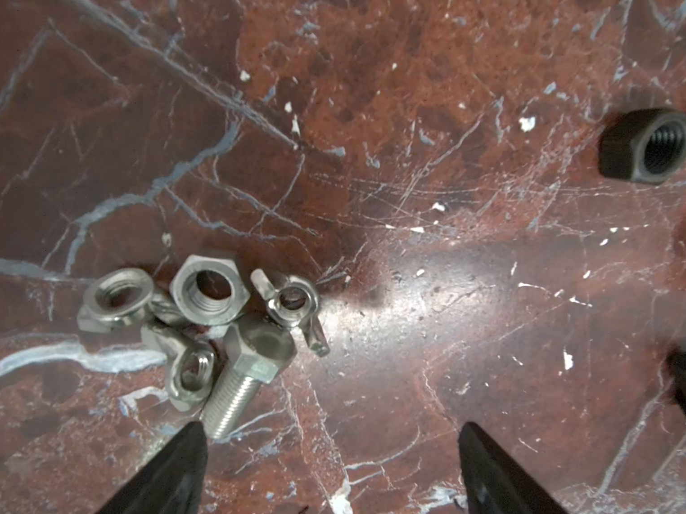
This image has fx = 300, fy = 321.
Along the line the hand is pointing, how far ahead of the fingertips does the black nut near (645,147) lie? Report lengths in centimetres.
5.1cm.
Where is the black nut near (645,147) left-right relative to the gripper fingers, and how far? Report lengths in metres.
Right 0.111m.
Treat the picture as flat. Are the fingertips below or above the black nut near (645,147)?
Below.
